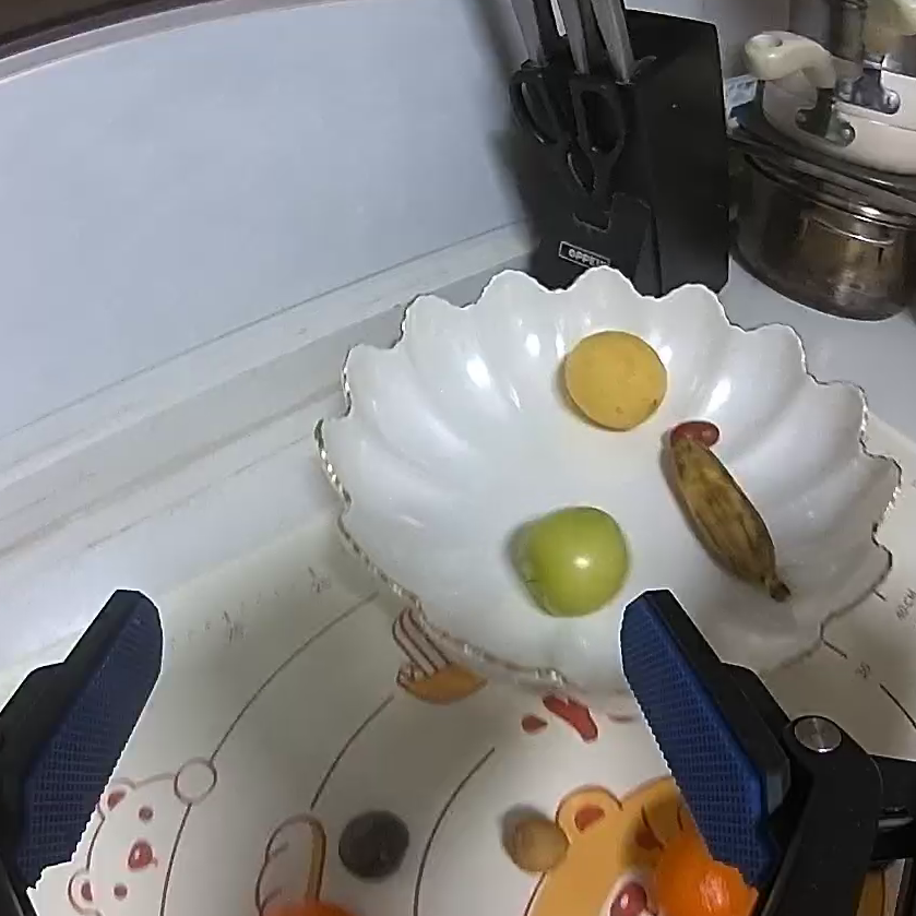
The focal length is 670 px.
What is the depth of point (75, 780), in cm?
7.4
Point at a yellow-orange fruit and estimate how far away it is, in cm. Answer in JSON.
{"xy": [615, 378], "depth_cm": 35.8}
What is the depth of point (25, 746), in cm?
6.8
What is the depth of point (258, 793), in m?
0.24
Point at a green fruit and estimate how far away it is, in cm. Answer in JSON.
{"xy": [571, 561], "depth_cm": 28.5}
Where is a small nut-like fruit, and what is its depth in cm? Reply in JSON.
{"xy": [536, 842], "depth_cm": 20.5}
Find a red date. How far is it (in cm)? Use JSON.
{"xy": [694, 432], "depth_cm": 35.4}
